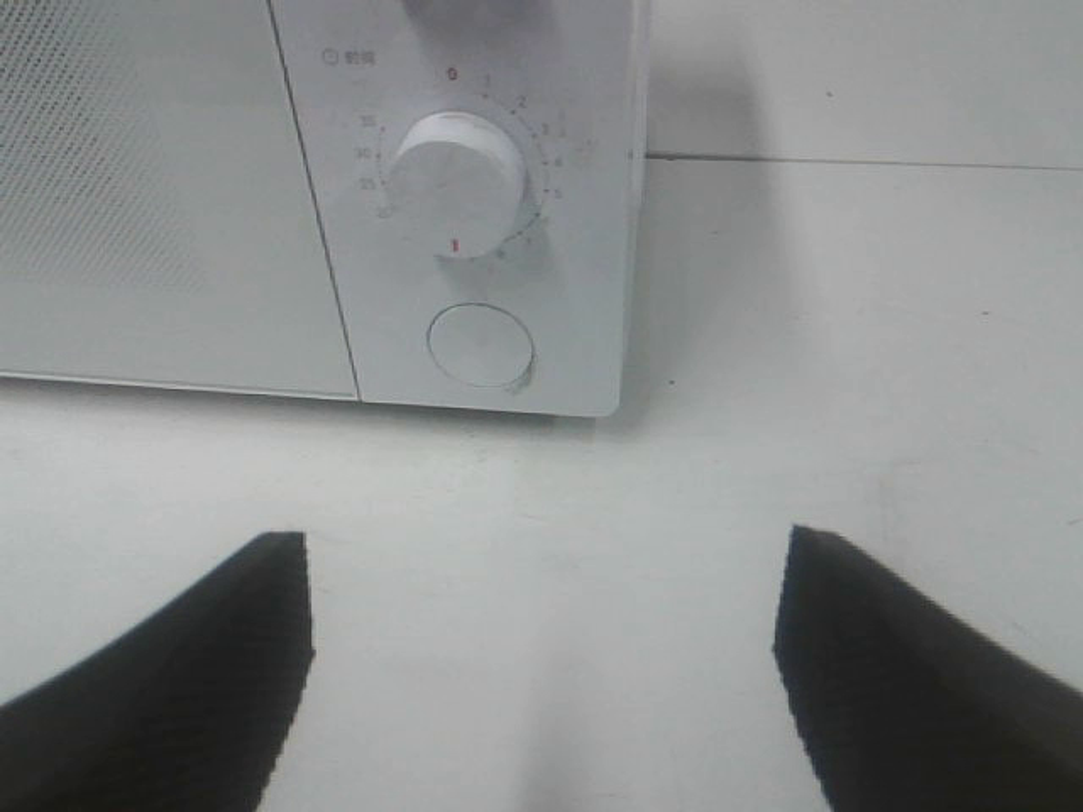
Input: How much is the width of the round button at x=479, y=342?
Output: About 34 mm.
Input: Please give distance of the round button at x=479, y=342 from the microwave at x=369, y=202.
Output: About 58 mm.
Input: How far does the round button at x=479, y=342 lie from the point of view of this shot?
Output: About 278 mm.
